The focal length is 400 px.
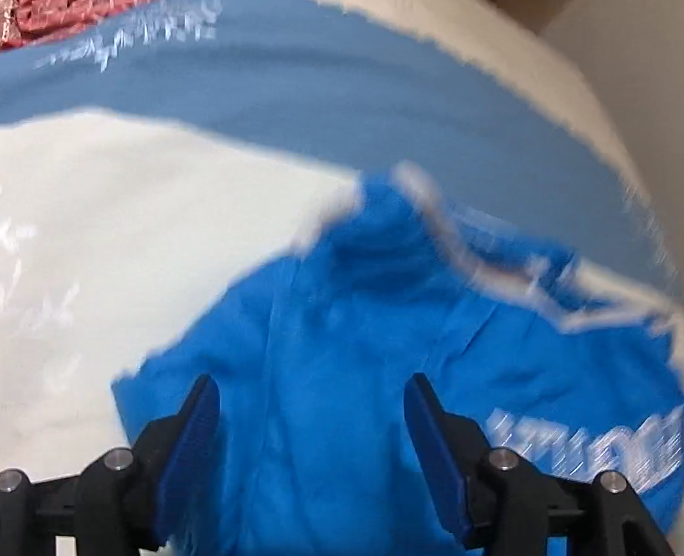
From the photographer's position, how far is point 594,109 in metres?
0.804

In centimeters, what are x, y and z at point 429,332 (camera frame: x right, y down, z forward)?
(4.9, 2.9, 21.3)

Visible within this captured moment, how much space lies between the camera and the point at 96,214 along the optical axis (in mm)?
190

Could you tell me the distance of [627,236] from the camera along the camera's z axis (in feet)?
1.701

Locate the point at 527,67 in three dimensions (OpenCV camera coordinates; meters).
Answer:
(0.372, -0.413, 0.640)

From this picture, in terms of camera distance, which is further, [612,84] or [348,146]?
[612,84]

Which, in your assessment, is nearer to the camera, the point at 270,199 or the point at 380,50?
the point at 270,199

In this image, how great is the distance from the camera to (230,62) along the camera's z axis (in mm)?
281

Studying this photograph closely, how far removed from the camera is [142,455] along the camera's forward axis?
0.074 m

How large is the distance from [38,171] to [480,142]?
1.313 feet

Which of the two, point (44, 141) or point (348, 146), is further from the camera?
point (348, 146)

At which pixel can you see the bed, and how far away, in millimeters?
[53,252], 173 millimeters

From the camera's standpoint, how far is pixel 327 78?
0.321 m

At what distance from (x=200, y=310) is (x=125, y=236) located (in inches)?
2.38

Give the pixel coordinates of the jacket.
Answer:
(376, 443)

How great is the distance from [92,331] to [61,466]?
0.234 feet

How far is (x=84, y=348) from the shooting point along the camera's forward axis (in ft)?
0.537

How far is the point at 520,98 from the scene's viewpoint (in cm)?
52.5

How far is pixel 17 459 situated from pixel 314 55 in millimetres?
385
